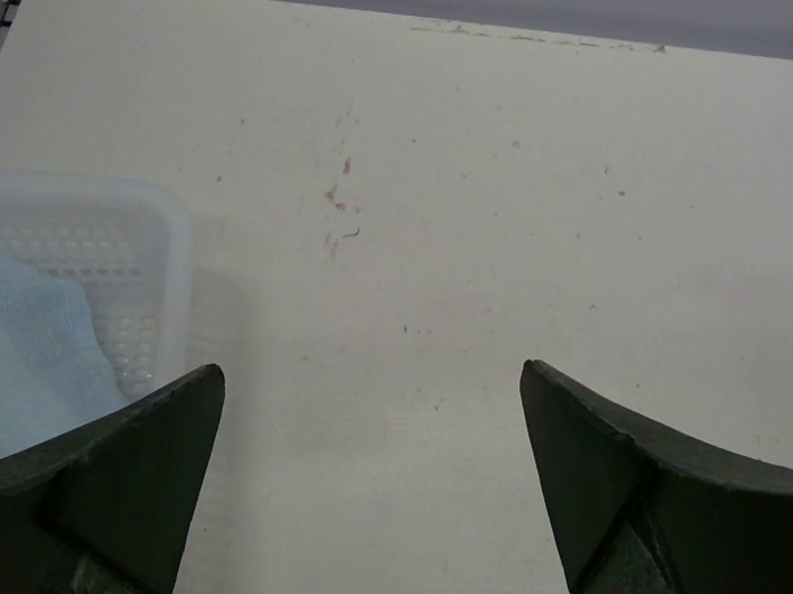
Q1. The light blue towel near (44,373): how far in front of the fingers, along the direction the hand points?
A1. 0.069 m

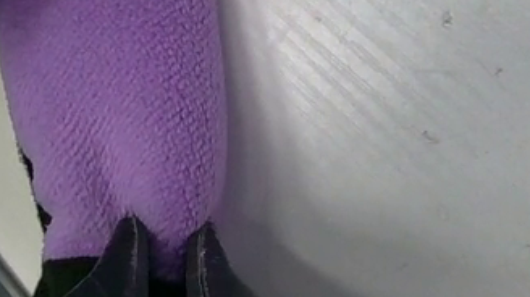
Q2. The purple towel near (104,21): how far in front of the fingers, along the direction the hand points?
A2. 0.031 m

